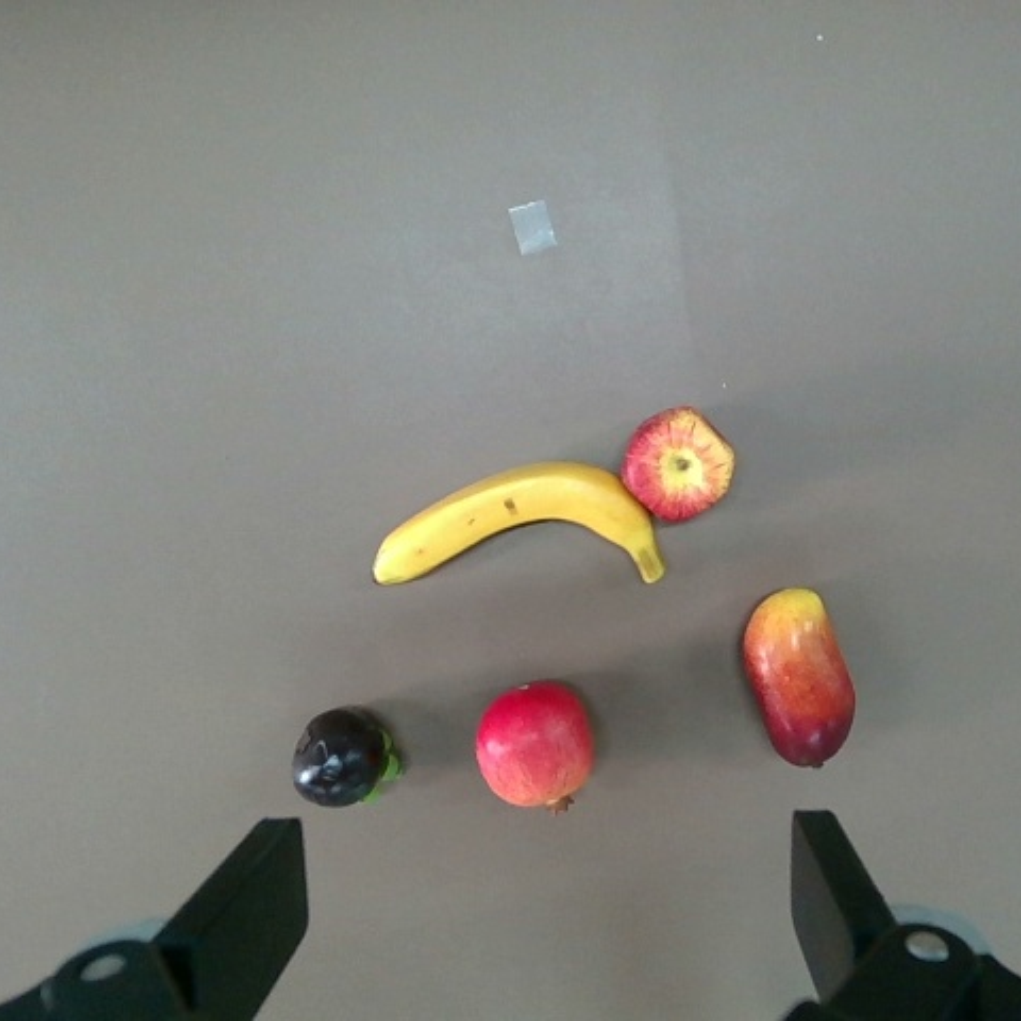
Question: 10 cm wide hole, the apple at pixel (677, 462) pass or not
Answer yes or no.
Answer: yes

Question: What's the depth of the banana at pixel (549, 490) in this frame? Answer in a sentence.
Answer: The photo places the banana at pixel (549, 490) at a depth of 51.9 cm.

